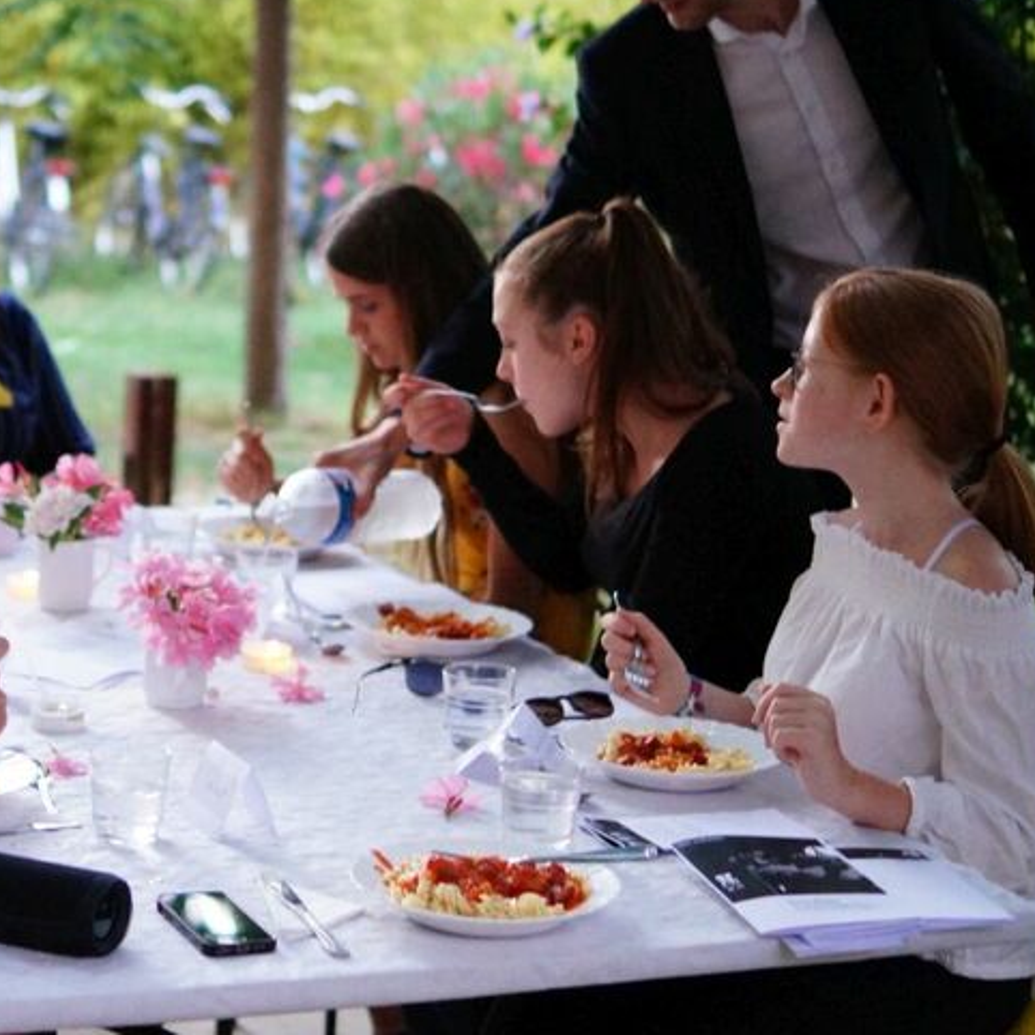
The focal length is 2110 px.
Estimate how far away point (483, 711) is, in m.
2.482
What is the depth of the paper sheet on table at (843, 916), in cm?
196.4
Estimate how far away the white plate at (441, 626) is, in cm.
292.0
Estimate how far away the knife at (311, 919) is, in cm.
188.1
